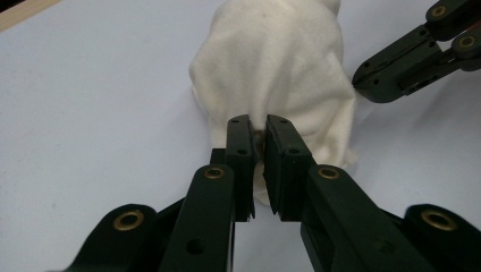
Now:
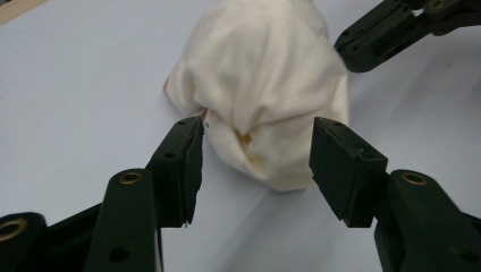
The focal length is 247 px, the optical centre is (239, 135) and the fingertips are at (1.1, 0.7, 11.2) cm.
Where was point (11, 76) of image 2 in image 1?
[38, 68]
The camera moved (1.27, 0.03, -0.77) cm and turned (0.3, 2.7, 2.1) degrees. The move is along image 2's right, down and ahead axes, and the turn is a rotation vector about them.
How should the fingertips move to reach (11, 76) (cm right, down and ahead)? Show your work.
Match in image 1: (38, 68)
Lens distortion: small
Corrected for the turn = (38, 68) rotated by (-0.3, -2.7, -2.1) degrees = (16, 75)
Shift in x = 16 - 11 = 5 px, too small to triangulate
Depth by eye ≈ 22.0 cm
Right of the camera ≈ -20.5 cm
Down from the camera ≈ -5.3 cm
From the fingertips = (right, down, depth) - fingertips = (-20.5, -5.3, 22.0) - (1.1, 0.7, 11.2) = (-21.6, -6.0, 10.8) cm
Between the fingers? no
